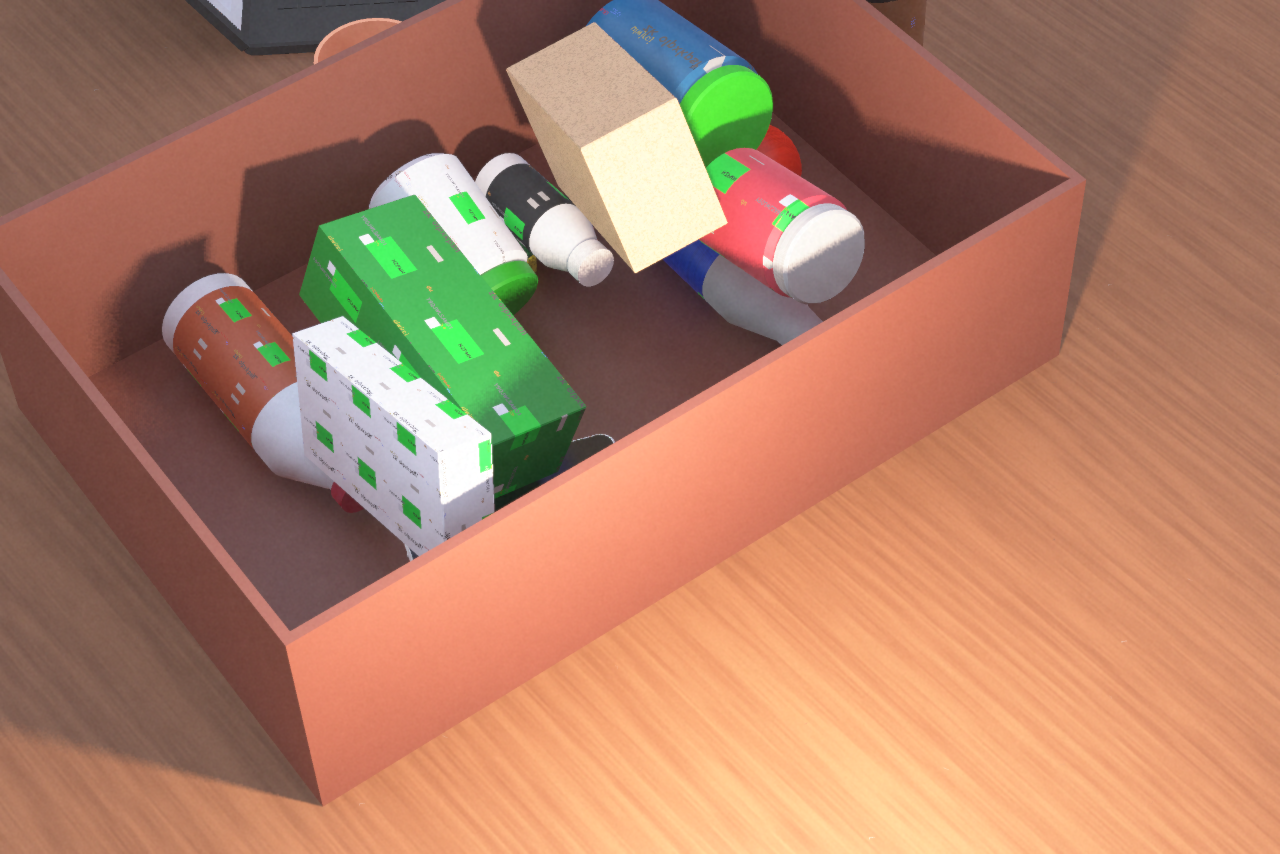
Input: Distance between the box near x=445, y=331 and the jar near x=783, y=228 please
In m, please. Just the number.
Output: 0.23
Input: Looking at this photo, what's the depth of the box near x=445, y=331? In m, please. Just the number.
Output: 1.61
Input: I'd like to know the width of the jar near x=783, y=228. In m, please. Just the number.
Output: 0.07
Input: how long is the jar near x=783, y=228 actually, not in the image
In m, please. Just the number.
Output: 0.11
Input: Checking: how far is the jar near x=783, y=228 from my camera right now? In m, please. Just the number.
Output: 1.62
